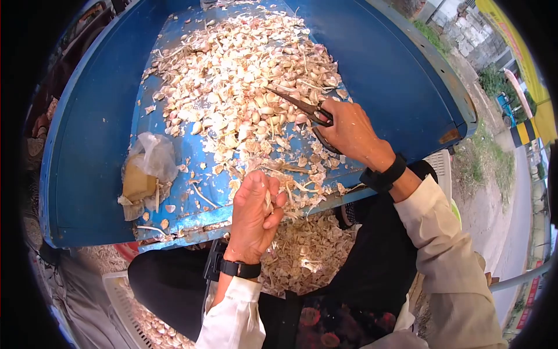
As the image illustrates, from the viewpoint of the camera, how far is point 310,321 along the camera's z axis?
0.280 m

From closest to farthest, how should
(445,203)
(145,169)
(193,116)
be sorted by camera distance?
(445,203) < (145,169) < (193,116)

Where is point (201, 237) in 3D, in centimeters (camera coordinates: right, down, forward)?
(-17.0, 10.3, 30.1)

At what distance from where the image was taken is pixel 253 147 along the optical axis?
34.2 centimetres

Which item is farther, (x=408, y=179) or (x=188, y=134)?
(x=188, y=134)

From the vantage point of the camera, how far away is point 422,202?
0.206 m

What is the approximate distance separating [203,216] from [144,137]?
20.3 centimetres

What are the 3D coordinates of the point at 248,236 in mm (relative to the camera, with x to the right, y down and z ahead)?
(-56, 69, 224)

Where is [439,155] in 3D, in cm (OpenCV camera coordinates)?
(70.5, -13.5, 62.0)

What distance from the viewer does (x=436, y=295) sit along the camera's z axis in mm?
150

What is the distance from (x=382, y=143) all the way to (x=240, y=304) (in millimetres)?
312

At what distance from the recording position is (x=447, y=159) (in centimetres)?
57.2

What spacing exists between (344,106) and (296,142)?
0.153m

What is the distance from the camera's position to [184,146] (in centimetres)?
34.0

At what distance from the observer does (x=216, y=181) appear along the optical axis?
1.088ft

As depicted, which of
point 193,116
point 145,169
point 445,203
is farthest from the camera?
point 193,116

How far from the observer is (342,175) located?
14.36 inches

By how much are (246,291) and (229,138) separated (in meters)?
0.277

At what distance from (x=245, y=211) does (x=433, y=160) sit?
2.817ft

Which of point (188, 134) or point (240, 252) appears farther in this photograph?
point (188, 134)

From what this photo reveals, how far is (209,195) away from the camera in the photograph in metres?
0.322

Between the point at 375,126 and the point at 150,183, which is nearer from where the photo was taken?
the point at 150,183

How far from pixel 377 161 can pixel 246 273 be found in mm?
243
